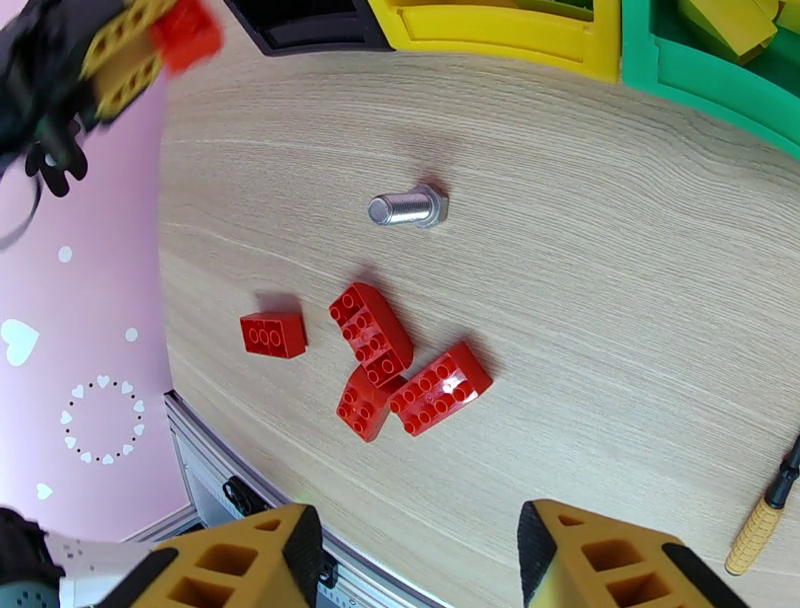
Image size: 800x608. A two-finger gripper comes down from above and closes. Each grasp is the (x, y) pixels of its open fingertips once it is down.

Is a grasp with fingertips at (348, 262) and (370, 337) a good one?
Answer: No

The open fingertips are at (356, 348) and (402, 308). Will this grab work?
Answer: Yes

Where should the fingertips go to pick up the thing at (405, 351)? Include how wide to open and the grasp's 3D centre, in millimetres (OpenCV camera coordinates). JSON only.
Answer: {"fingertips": [[344, 347], [404, 286]], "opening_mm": 74, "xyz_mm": [-28, 3, 281]}

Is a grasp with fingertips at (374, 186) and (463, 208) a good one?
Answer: Yes

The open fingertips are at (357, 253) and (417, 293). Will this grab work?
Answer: No

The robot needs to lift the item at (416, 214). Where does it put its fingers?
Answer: [[398, 181], [433, 233]]

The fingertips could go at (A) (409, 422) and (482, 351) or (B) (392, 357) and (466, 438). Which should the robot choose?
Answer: A

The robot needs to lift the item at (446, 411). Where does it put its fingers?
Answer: [[435, 321], [453, 443]]

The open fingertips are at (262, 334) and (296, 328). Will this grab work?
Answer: No

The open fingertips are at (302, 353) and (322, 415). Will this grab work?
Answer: No

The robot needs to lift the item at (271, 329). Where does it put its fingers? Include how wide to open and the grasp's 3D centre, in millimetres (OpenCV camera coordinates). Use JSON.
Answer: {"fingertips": [[272, 300], [285, 361]], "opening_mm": 54, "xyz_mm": [-115, 14, 346]}

